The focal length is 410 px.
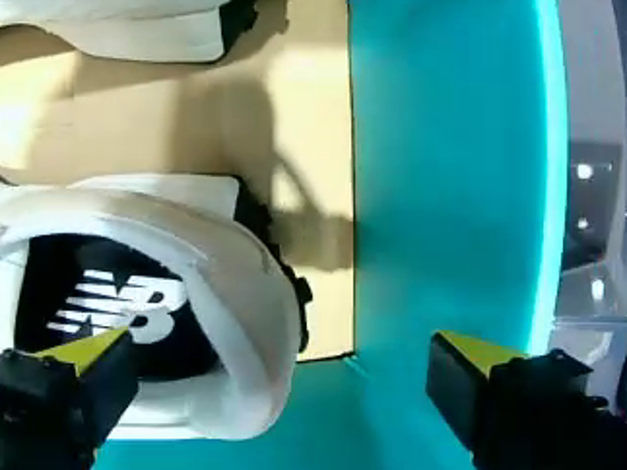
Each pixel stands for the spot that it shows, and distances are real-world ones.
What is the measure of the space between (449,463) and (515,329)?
0.225ft

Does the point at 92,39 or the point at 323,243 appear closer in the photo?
the point at 92,39

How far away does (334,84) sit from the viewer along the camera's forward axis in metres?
0.206

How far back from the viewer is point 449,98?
12.7cm

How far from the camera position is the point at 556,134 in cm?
8.9

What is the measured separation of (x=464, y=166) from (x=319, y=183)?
0.101 m

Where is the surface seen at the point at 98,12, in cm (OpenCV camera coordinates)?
(-7.8, -7.8, 11.7)

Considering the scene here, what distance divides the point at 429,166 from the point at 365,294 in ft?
0.290

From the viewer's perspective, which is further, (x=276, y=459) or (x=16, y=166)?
(x=16, y=166)

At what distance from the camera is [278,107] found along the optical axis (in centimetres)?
20.1

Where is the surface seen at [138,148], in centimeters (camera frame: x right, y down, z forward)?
(-8.6, -4.1, 18.6)

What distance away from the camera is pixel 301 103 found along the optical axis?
0.668ft

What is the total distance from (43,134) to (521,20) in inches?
8.25

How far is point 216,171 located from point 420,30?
0.118 meters

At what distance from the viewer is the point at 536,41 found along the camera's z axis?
0.085 metres

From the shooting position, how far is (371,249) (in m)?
0.201

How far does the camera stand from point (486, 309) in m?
0.117

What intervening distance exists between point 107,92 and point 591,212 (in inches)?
14.18

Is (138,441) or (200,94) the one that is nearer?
(138,441)

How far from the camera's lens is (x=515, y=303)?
104mm

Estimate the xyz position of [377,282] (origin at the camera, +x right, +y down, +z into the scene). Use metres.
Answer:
(0.031, 0.023, 0.196)
